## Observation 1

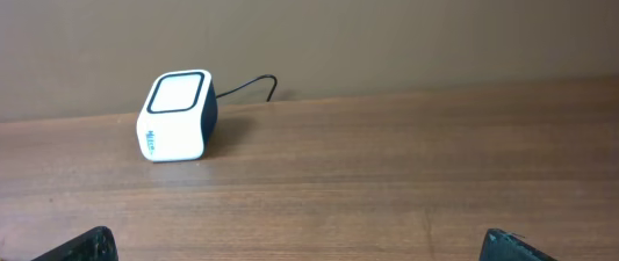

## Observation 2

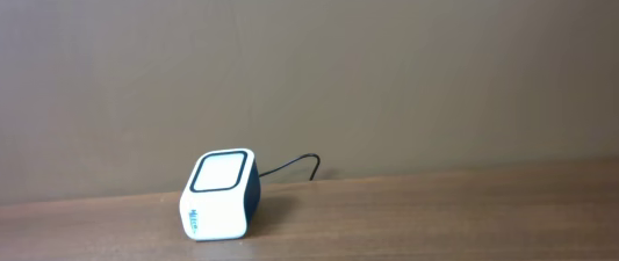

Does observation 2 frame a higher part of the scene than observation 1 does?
yes
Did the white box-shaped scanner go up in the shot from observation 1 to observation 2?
no
